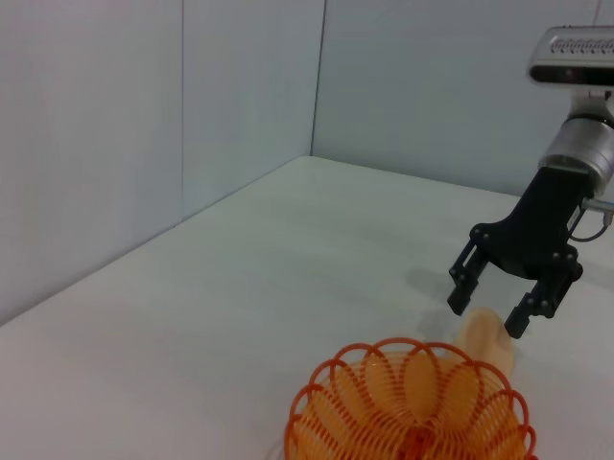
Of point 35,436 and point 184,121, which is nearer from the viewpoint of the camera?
point 35,436

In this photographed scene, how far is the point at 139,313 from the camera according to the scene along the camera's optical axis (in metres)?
0.536

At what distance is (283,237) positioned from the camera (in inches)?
28.47

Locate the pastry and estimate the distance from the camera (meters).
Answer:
[483,337], 0.511 meters

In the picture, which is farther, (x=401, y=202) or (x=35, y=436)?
(x=401, y=202)

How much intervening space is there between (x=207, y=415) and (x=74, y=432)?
0.090 meters

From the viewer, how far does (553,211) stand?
0.490 metres

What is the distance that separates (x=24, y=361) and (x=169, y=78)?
0.331 metres

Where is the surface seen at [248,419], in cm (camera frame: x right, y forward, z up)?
(-3.7, 42.6, -13.6)

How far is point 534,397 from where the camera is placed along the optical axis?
0.484 meters

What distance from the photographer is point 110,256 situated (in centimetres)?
62.1

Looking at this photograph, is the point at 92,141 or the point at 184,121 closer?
the point at 92,141

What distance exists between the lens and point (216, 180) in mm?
786

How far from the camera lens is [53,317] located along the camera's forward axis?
518 millimetres

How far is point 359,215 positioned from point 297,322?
0.302m

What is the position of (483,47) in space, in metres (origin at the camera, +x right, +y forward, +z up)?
(0.287, 0.927, 0.292)

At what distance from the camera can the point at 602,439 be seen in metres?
0.444

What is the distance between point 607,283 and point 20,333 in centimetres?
63.1
